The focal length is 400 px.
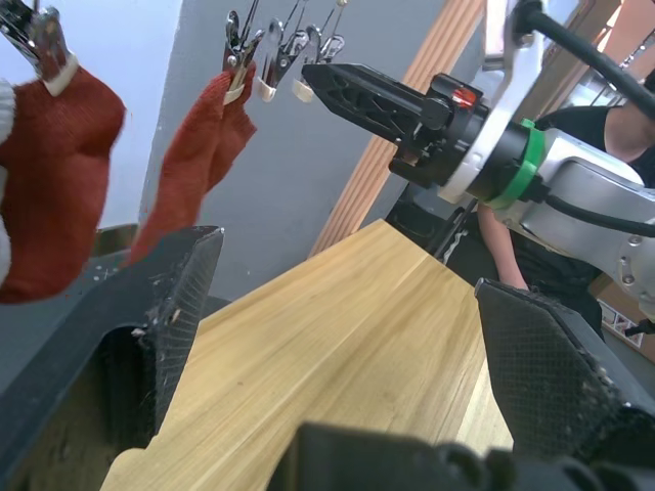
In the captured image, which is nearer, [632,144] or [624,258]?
[624,258]

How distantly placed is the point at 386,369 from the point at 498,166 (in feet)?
0.866

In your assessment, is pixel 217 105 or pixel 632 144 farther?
pixel 632 144

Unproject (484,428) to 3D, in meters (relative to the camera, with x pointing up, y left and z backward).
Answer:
(-0.173, -0.150, -0.377)

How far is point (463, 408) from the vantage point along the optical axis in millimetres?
392

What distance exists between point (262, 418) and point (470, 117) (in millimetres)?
273

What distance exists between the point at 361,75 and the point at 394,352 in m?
0.313

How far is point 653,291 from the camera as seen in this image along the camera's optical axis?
21.6cm

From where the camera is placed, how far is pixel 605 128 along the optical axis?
888 mm

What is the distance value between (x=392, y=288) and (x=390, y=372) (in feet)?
0.487

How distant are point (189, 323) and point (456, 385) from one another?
0.396 meters

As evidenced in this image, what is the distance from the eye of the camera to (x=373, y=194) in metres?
0.567

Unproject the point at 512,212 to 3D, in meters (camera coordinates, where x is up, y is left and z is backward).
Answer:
(0.018, -0.106, -0.229)

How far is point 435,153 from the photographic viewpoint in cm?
21.1

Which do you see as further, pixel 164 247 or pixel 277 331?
pixel 277 331

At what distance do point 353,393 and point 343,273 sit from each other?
19.1cm

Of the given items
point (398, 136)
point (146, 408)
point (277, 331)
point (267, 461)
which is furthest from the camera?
point (277, 331)

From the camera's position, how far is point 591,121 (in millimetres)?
902

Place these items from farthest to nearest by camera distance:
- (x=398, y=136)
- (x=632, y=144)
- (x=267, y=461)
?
(x=632, y=144)
(x=267, y=461)
(x=398, y=136)

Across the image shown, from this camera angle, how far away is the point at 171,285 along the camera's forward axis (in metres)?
0.068

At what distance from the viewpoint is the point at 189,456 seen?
11.31 inches

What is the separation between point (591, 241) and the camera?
0.223m

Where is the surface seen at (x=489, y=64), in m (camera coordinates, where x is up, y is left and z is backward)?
(0.087, -0.080, -0.195)
